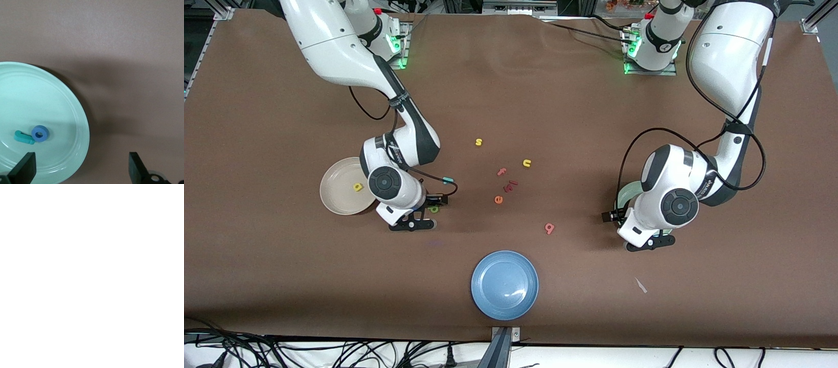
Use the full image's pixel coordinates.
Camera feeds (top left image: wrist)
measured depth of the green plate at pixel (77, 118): 22.1 centimetres
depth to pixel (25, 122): 23.9 centimetres
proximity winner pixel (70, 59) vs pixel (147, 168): pixel (70, 59)
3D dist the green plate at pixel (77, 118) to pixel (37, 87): 7.2 centimetres
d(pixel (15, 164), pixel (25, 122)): 7.9 centimetres
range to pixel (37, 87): 22.1 centimetres
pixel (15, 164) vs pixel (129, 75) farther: pixel (15, 164)
